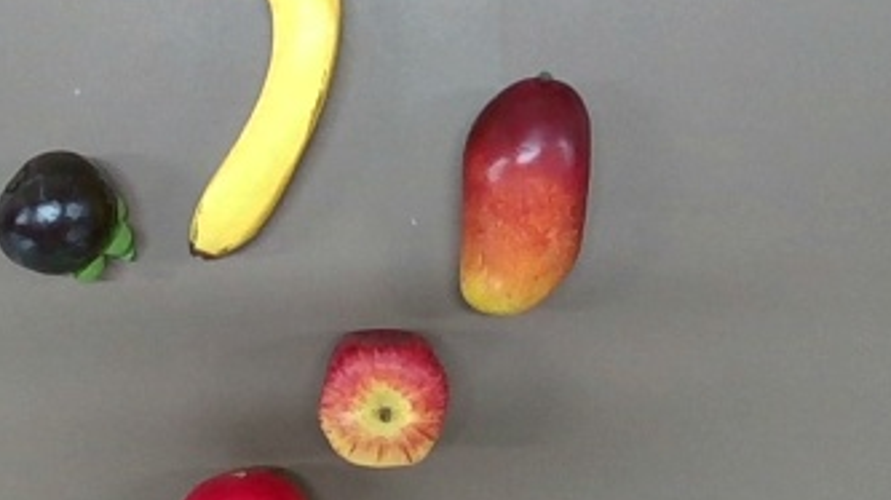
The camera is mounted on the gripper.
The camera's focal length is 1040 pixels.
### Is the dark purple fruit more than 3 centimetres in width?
Yes.

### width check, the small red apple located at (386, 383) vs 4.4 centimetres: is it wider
Yes.

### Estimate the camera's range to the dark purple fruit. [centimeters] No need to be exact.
About 51 centimetres.

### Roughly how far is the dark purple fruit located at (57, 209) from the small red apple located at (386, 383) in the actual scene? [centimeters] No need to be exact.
About 18 centimetres.

